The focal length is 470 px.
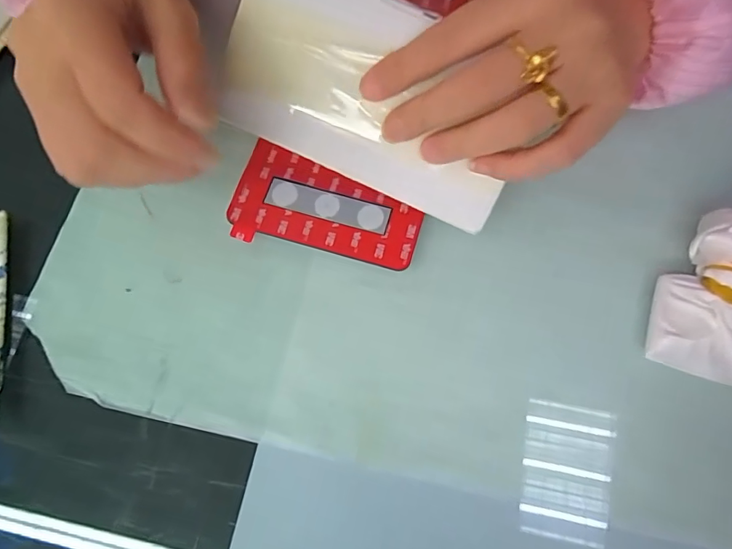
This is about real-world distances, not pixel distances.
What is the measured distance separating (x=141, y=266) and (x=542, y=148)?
20.6 cm

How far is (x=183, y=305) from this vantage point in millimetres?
243

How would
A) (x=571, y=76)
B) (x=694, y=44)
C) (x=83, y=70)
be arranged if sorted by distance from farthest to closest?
(x=694, y=44) > (x=571, y=76) > (x=83, y=70)

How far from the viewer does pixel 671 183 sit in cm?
25.6

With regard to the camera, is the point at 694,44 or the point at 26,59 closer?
the point at 26,59

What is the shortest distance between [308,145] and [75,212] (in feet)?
0.45

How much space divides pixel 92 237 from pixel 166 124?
0.12 m

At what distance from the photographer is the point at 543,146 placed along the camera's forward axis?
0.645ft

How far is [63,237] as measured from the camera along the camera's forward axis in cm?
25.3

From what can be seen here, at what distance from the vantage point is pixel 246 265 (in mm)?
249

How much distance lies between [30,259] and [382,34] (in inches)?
8.59

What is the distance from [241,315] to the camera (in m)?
0.24

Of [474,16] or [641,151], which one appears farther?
[641,151]

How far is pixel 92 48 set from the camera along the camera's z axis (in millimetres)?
160

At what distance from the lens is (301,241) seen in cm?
24.4

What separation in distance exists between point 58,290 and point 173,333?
6.8 cm

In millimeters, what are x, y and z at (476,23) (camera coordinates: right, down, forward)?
(45, -104, 192)

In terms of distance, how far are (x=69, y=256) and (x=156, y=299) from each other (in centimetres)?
5.6

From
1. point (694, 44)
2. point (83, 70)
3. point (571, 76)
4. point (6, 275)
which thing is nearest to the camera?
point (83, 70)

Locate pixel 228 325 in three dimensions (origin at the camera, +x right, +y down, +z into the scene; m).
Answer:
(-0.071, 0.026, 0.241)

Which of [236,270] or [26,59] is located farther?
[236,270]

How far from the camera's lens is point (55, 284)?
0.24 meters

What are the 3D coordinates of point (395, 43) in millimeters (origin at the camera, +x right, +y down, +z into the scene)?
(13, -111, 222)
